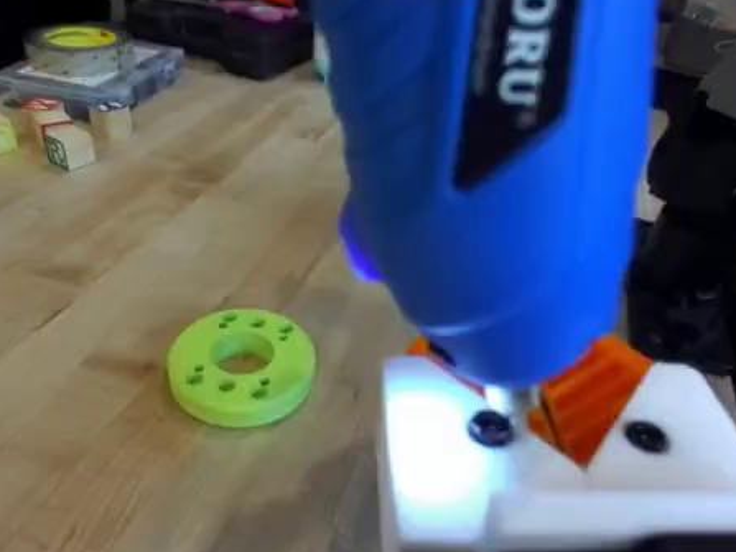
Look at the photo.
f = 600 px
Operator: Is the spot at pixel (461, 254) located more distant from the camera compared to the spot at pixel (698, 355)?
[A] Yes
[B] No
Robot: B
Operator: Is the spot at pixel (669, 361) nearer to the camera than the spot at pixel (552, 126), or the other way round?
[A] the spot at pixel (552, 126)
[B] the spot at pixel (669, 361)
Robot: A
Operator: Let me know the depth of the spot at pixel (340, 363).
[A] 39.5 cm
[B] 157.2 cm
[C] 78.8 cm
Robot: A
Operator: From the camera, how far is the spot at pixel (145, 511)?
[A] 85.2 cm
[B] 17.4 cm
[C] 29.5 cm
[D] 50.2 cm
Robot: C
